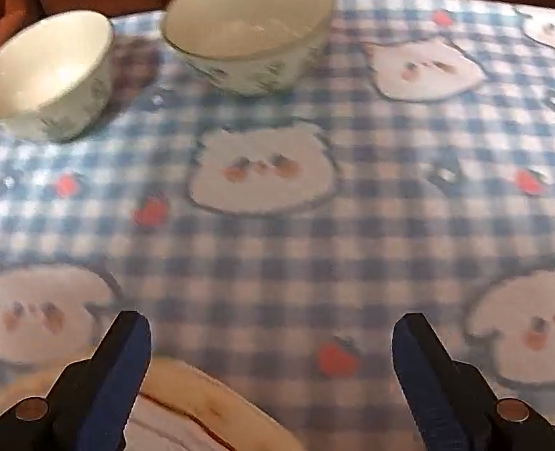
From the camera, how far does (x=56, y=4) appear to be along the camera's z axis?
0.392m

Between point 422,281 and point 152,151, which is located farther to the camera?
point 152,151

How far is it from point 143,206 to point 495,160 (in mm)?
250

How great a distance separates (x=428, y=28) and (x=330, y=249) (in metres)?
0.249

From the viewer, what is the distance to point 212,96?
346 mm

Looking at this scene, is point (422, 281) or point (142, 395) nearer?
point (142, 395)

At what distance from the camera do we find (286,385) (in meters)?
0.231

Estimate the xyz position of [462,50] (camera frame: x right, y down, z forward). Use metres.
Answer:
(0.166, -0.154, 0.352)

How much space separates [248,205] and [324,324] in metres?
0.093

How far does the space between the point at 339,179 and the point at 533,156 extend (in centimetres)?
15.0

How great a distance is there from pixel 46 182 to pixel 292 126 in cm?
19.7

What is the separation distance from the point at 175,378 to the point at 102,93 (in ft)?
0.710

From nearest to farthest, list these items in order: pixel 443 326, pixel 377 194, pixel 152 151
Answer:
pixel 443 326
pixel 377 194
pixel 152 151

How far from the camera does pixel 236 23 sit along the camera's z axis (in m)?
0.333

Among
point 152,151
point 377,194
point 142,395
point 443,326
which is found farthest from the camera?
point 152,151

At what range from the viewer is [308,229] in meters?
0.278

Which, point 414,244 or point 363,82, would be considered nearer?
point 414,244

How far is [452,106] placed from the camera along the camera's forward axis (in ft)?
1.048

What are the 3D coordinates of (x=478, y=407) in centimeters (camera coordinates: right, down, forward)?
(4.0, 3.6, 7.7)

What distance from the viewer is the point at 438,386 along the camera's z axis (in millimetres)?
85

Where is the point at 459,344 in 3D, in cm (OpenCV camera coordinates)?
(10.2, 6.8, 23.2)

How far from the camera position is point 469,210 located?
273 mm

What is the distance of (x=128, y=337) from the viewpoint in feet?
0.336
